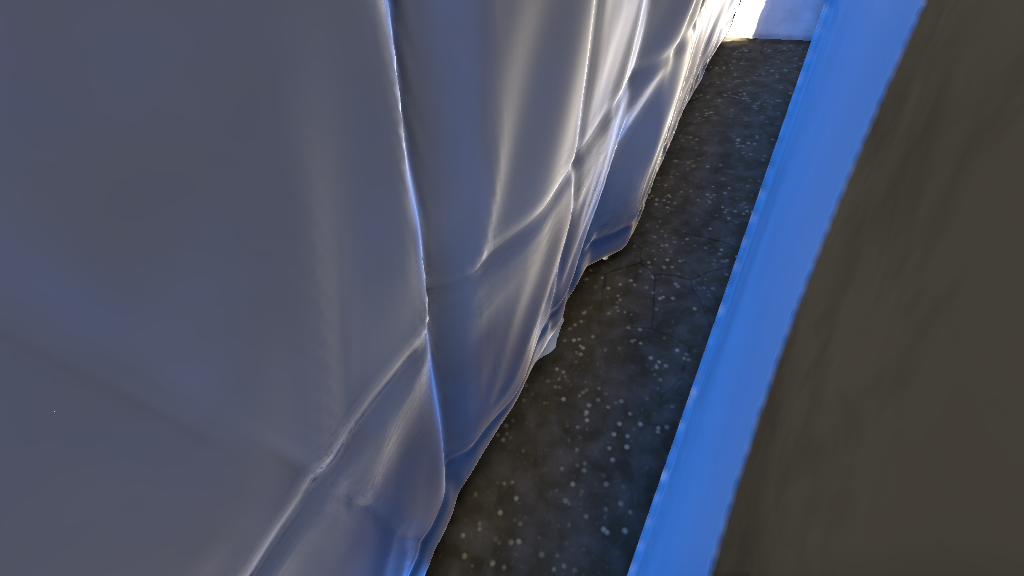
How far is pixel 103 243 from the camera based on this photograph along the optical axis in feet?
0.556

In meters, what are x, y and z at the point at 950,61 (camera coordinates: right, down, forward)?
(0.358, -0.185, 0.349)

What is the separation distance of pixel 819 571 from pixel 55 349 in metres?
0.416

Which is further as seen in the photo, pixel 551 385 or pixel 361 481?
pixel 551 385

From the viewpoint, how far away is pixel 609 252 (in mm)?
1161

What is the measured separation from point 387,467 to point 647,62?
743 millimetres

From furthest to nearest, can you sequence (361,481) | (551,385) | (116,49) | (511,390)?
1. (551,385)
2. (511,390)
3. (361,481)
4. (116,49)

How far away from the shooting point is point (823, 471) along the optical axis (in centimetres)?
31.6

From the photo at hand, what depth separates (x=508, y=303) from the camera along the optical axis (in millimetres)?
587

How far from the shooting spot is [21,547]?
0.180 meters

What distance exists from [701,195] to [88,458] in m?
1.394

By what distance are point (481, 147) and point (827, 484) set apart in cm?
37.3

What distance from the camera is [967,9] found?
0.352 m

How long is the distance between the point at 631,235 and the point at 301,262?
109.5 centimetres

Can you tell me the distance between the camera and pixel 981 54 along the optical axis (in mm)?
292

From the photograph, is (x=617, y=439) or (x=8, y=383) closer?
(x=8, y=383)

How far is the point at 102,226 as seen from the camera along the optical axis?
0.546 feet

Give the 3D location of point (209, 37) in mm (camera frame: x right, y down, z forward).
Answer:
(-125, -103, 176)

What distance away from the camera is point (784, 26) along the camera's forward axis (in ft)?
5.984

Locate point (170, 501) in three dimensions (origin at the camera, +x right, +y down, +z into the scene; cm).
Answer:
(-19.0, 11.9, 23.8)

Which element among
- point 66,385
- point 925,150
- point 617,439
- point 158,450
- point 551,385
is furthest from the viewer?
point 551,385

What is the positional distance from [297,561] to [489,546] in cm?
49.8

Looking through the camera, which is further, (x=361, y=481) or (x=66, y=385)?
(x=361, y=481)
